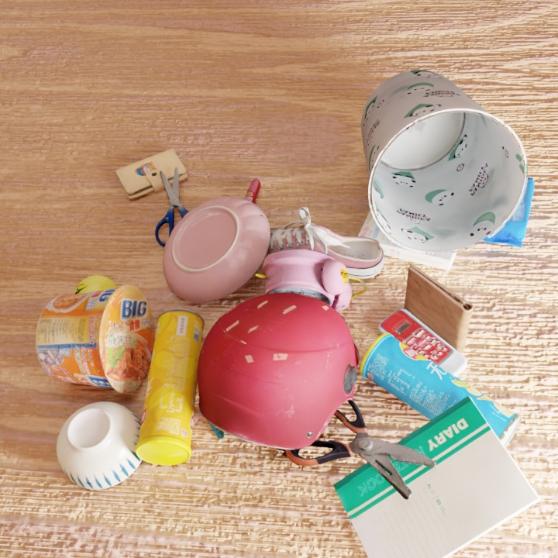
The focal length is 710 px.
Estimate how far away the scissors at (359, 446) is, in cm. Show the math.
Edges: (284, 451), (434, 465)
Physical span across the line of sight ≈ 19.4 cm
Span in the image = √((434 − 284)² + (465 − 451)²) = 151 px
Distance from the camera = focal length × physical span / span in the image = 710 × 19.4 / 151 = 91.2 cm
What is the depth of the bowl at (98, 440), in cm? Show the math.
Edges: (98, 401), (98, 489)
Physical span across the line of sight ≈ 11.6 cm
Span in the image = 489 − 401 = 88 px
Distance from the camera = focal length × physical span / span in the image = 710 × 11.6 / 88 = 93.6 cm
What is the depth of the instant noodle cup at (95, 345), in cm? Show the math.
Edges: (35, 338), (154, 338)
Physical span across the line of sight ≈ 16.7 cm
Span in the image = 154 − 35 = 119 px
Distance from the camera = focal length × physical span / span in the image = 710 × 16.7 / 119 = 99.6 cm
